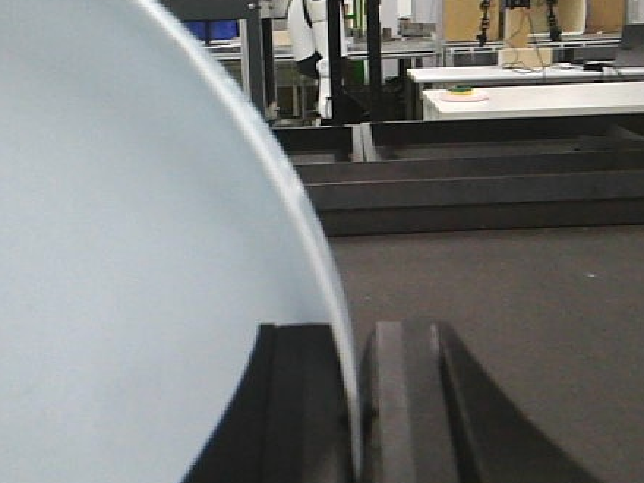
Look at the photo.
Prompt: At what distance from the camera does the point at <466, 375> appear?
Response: Approximately 3.7 inches.

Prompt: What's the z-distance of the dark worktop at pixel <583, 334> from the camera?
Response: Approximately 29.9 inches.

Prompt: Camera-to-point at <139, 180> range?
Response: Approximately 5.7 inches.

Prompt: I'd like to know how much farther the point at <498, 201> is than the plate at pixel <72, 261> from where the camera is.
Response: Approximately 35.9 inches.

